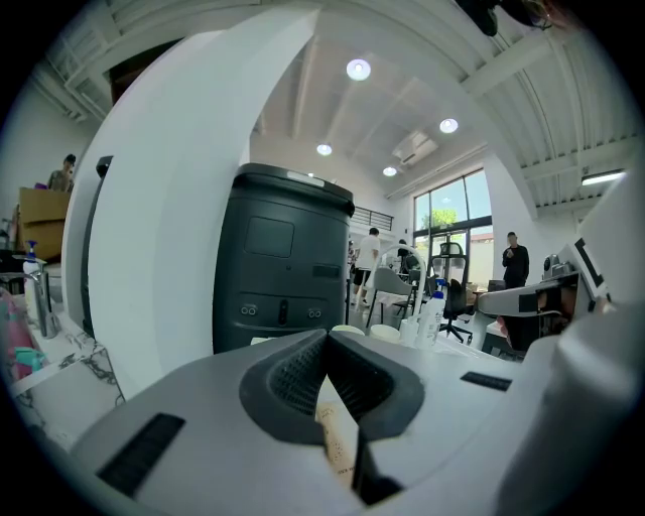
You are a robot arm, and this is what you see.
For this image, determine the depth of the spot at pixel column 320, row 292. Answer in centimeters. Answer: 55.2
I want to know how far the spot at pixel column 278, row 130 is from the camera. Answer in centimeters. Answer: 450.0
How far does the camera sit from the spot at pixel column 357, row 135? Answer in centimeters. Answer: 438.1
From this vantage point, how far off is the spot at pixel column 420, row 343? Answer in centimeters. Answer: 42.3
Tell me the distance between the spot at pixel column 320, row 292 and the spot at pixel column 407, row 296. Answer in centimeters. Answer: 135.2
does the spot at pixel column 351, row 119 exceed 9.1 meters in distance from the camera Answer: Nope
